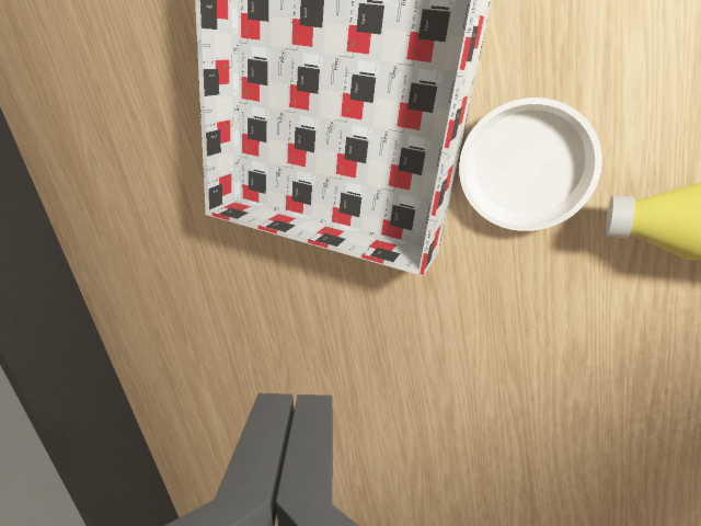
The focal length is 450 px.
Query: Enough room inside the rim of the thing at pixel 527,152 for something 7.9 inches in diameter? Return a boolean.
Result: False
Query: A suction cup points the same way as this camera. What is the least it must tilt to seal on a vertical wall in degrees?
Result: 57
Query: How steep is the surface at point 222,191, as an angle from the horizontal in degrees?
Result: 90
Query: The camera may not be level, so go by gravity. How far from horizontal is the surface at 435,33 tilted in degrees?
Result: 0
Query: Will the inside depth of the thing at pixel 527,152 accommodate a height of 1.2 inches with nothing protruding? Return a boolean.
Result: False
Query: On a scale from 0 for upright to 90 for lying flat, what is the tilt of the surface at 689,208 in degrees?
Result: 47
